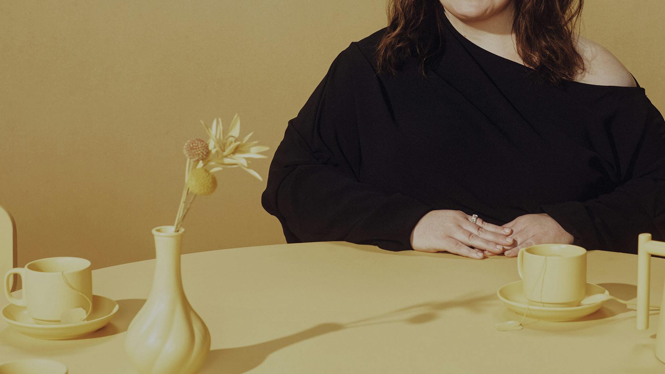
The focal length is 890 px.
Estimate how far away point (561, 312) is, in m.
1.141
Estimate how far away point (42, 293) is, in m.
1.066
